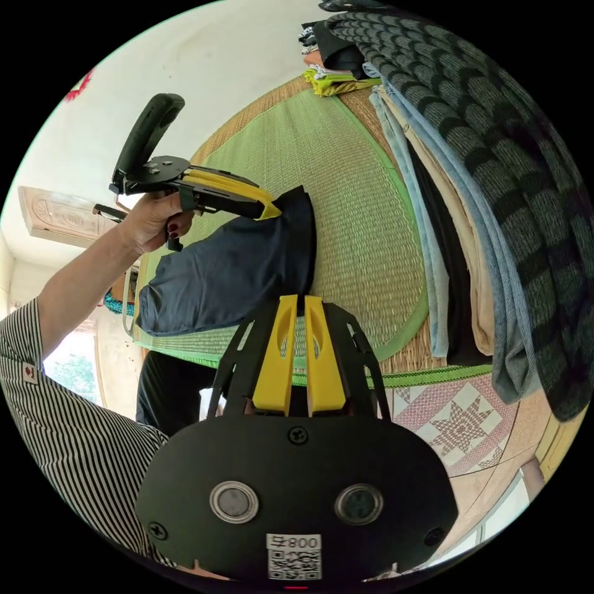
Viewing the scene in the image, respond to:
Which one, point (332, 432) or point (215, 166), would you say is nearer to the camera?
point (332, 432)

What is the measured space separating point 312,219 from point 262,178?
212 millimetres

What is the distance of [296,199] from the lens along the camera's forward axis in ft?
0.818

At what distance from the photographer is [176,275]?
465mm

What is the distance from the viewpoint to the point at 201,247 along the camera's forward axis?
1.267 feet

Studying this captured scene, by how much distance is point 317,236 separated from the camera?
24.0cm

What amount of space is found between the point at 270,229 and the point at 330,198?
0.108m

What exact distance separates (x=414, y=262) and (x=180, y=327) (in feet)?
1.717

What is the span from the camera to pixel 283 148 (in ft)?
1.030

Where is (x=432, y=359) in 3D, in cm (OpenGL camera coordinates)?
(14.1, -5.9, -14.6)

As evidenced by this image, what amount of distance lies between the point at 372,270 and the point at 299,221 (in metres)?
0.129

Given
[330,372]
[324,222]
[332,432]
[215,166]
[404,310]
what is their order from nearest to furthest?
[332,432] < [330,372] < [404,310] < [324,222] < [215,166]

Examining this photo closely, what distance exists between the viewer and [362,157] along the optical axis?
0.709 feet

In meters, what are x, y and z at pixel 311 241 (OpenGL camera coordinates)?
(0.016, 0.085, -0.231)

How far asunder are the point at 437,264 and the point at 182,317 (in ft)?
1.731

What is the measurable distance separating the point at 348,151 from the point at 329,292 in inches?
10.04

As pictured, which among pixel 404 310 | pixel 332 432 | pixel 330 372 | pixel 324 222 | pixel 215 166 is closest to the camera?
pixel 332 432

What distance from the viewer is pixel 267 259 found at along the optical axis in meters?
0.266

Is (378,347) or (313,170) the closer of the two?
(378,347)

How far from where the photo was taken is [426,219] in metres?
0.149

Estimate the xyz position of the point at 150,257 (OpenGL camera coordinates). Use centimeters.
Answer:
(-90.5, 27.3, -80.1)

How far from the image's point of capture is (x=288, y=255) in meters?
0.246
